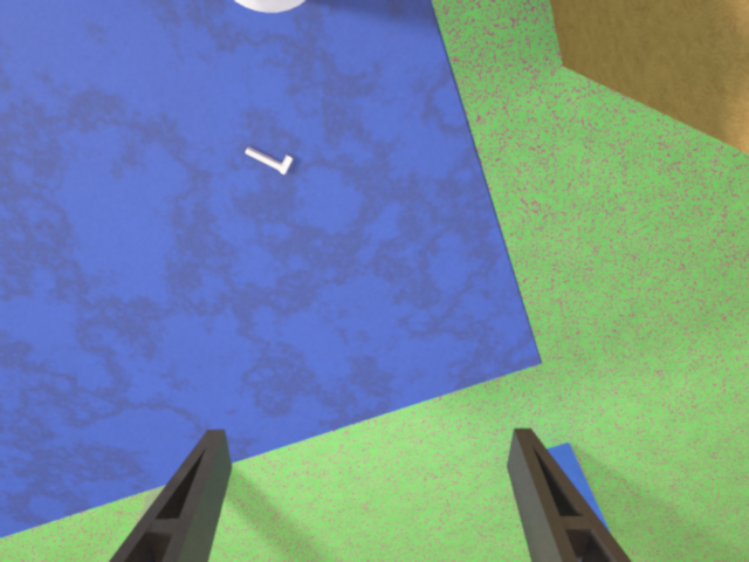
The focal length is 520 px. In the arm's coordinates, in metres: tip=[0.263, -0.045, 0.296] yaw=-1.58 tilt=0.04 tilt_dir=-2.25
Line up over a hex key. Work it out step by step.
Hex key: at (269, 160)
Going straight down, the gripper lands at: (355, 115)
Error right in the image ≈ -0.065 m
Error up in the image ≈ -0.032 m
Image right, in the arm's axes = (cos(yaw), sin(yaw)) = (cos(-1.58), sin(-1.58)) = (-0.009, -1.000)
Image up, in the arm's axes = (-sin(yaw), cos(yaw)) = (1.000, -0.009)
Move = error right · image right + error up · image up = -0.065 · (-0.009, -1.000) + (-0.032) · (1.000, -0.009) = (-0.031, 0.065) m
Goal = tip + move = (0.263, -0.045) + (-0.031, 0.065) = (0.232, 0.020) m
Distance to move = √((-0.031)² + 0.065²) = 0.072 m
Lined up before the move (within 0.02 m)? 0.072 ≥ 0.02, so no
